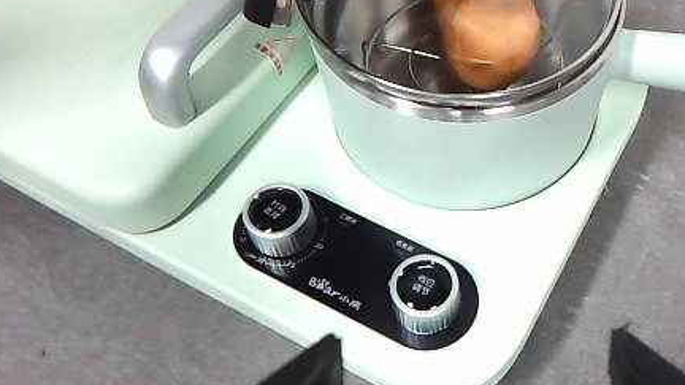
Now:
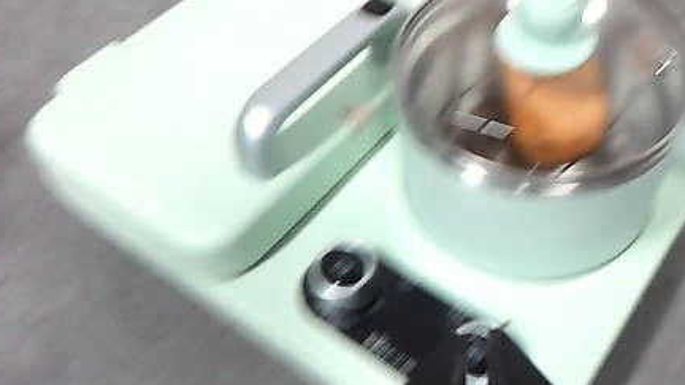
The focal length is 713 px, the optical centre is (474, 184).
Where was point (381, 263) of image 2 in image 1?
[315, 204]
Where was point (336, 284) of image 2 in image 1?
[269, 229]
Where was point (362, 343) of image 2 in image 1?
[305, 285]
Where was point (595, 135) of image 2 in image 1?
[528, 52]
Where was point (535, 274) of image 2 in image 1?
[478, 201]
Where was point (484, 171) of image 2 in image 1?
[414, 97]
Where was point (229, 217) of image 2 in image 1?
[149, 166]
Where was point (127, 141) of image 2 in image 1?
[32, 94]
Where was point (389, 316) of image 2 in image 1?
[328, 258]
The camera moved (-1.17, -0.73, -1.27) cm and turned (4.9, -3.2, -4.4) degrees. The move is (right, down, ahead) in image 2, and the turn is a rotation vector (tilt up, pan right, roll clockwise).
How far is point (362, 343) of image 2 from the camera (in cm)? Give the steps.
In image 1: (305, 285)
Lens distortion: small
Without the rotation = (305, 285) rotated by (-4.9, 3.2, 4.4) degrees = (335, 335)
Parallax in x = 335 - 362 = -27 px
Pixels from centre = 335 - 474 = -139 px
Depth = (focal length × move right - pixels from centre × move ahead) / parallax = (713 × (-1.17) - (-139) × (-1.27)) / (-27) = (-834.21 - 176.53) / (-27) = -1010.74 / (-27) = 37.4 cm
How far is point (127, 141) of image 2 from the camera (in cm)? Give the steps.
In image 1: (32, 94)
Lens distortion: small
Without the rotation = (32, 94) rotated by (-4.9, 3.2, 4.4) degrees = (94, 127)
Parallax in x = 94 - 127 = -33 px
Pixels from centre = 94 - 474 = -380 px
Depth = (focal length × move right - pixels from centre × move ahead) / parallax = (713 × (-1.17) - (-380) × (-1.27)) / (-33) = (-834.21 - 482.6) / (-33) = -1316.81 / (-33) = 39.9 cm
